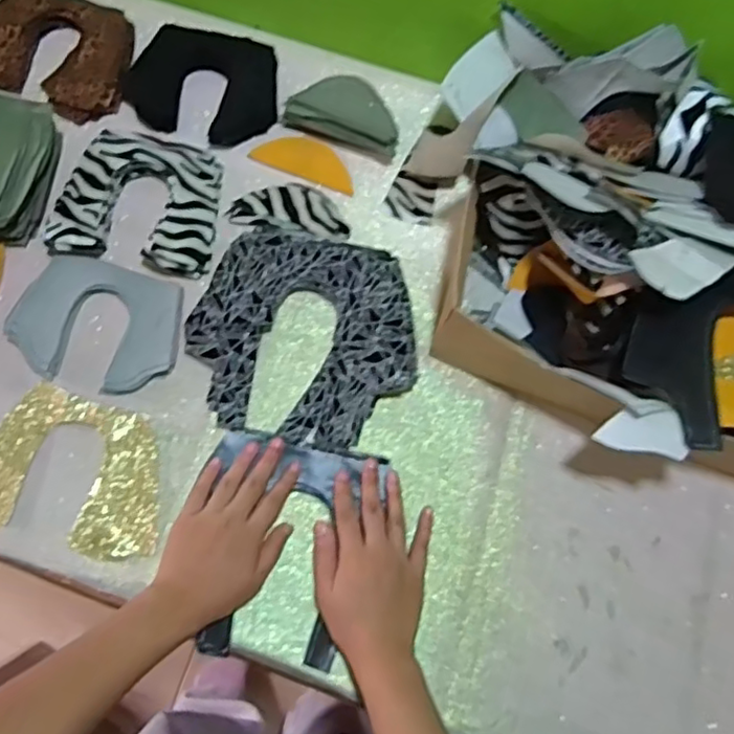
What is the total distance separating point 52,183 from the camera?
641 mm

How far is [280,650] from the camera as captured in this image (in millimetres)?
542

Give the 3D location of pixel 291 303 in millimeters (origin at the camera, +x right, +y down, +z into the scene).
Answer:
(-73, -62, 629)

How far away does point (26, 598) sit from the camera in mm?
1187

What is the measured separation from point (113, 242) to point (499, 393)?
0.40 m

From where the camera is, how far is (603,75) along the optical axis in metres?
0.57

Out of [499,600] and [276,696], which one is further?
[276,696]

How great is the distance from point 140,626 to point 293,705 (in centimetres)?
78.1

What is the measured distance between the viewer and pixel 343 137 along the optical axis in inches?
26.23

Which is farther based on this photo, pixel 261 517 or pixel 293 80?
pixel 293 80

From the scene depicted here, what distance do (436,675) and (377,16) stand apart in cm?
62.7

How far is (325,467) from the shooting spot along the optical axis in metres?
0.59

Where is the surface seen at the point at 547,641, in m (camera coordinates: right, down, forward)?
(0.143, 0.220, 0.569)

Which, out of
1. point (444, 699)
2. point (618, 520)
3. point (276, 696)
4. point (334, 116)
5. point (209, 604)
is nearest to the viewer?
point (209, 604)

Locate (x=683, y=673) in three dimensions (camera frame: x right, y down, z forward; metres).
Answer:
(0.245, 0.238, 0.563)

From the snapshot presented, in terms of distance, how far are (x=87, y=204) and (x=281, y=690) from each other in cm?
89.3

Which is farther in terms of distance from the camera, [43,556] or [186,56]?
[186,56]

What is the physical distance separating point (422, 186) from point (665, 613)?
0.43 metres

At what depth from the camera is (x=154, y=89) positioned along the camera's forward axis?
0.67 m

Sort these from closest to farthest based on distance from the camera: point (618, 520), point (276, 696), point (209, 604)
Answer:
1. point (209, 604)
2. point (618, 520)
3. point (276, 696)

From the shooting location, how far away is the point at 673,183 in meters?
0.59

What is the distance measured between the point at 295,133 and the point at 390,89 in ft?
0.40

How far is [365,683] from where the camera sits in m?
0.49
